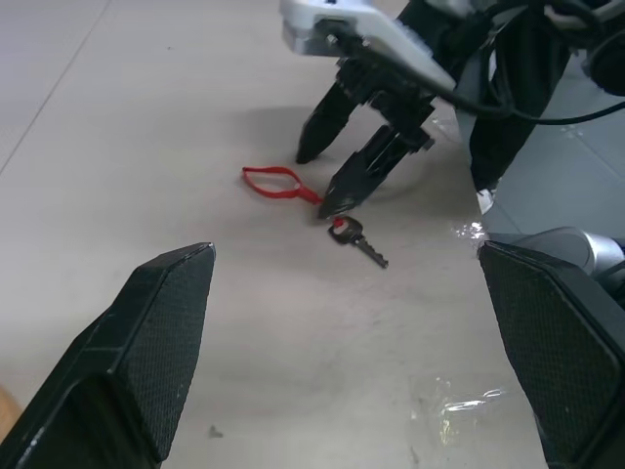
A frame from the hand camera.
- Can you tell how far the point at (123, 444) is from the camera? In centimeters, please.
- 6.2cm
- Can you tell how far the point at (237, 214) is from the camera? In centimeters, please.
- 29.1cm
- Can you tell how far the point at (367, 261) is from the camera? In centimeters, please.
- 26.7cm
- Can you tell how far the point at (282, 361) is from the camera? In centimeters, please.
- 23.1cm
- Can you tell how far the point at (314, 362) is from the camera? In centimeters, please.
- 23.0cm
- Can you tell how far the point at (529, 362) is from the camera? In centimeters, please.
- 7.8cm
